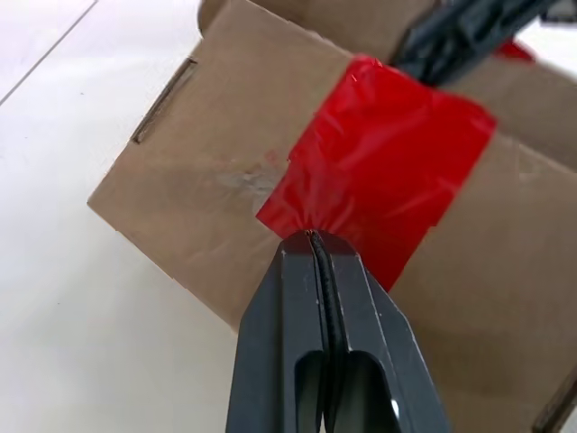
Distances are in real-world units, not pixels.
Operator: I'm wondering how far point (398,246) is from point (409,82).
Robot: 50 mm.
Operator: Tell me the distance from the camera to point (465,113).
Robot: 103 mm.
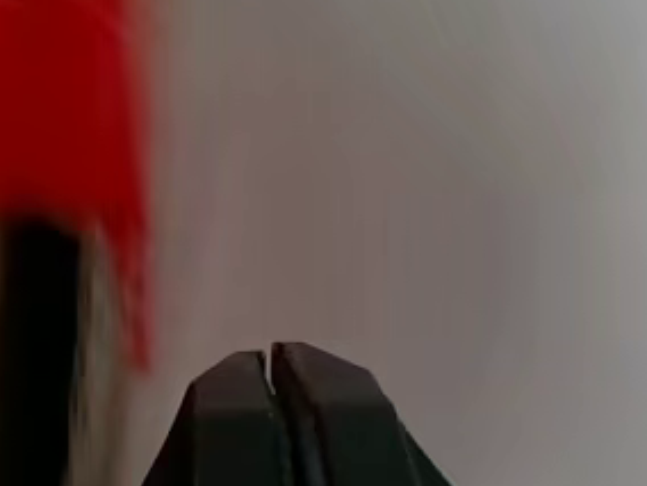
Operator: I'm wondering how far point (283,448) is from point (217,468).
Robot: 6 mm.
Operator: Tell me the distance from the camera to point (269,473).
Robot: 67 mm.
